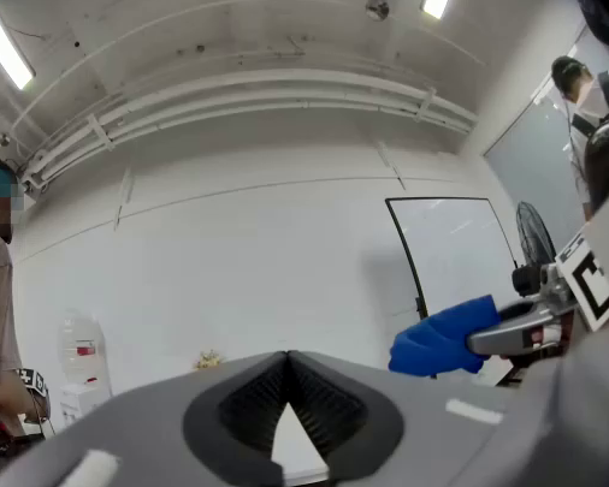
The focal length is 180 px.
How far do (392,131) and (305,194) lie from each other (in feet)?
5.202

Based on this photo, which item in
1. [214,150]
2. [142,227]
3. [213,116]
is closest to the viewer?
[142,227]

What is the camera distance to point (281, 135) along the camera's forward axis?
1663 mm

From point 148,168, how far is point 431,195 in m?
2.721

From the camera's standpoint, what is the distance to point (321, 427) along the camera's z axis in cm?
6.4

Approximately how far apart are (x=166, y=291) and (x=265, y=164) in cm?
124.1

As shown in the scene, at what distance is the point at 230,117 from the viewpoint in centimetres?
176.4

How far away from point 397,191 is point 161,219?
6.366ft

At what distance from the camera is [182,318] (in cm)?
87.5

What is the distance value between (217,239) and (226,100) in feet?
3.644

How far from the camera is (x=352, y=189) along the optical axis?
1.443 metres

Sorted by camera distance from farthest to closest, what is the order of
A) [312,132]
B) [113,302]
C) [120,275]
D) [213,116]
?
[312,132] → [213,116] → [120,275] → [113,302]

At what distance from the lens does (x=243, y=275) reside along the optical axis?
1.039m

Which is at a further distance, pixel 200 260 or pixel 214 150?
pixel 214 150

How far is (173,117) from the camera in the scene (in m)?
1.104

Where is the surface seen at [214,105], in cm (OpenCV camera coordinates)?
(-65.5, -111.1, 114.8)

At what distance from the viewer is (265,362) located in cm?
8.2

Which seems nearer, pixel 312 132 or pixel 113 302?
pixel 113 302

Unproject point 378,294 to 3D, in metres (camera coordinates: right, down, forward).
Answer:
(0.477, 0.312, 1.102)

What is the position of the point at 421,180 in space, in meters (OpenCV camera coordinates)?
(1.160, -0.630, 1.647)

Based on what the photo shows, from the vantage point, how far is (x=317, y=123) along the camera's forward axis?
1824mm

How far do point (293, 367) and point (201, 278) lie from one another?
1113mm
